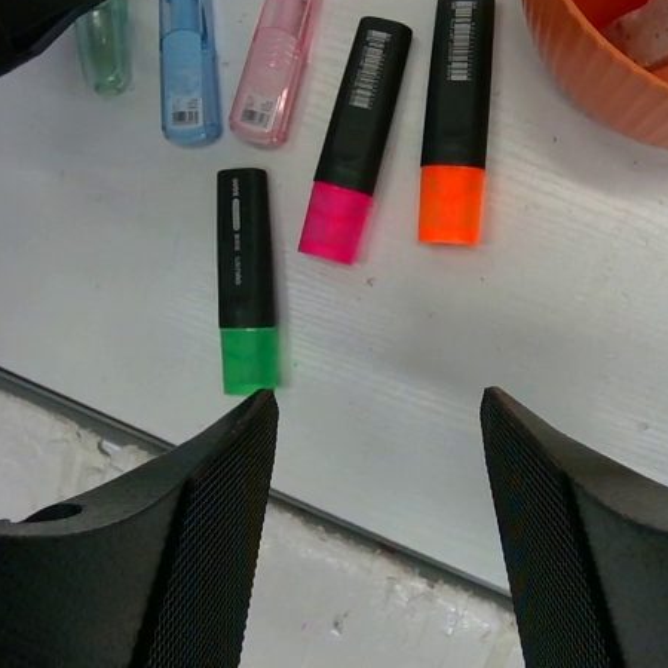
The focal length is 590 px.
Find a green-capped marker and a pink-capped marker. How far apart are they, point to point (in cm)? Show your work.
Green-capped marker: pixel (247, 282), depth ≈ 26.7 cm
Pink-capped marker: pixel (358, 141), depth ≈ 24.9 cm
Difference across the image ≈ 7.8 cm
Depth difference = 26.7 - 24.9 = 1.8 cm
Distance = √(difference across the image² + depth difference²) = √(7.8² + 1.8²) = 8.0 cm
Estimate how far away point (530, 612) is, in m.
0.10
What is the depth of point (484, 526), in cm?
27.2
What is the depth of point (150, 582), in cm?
7.0
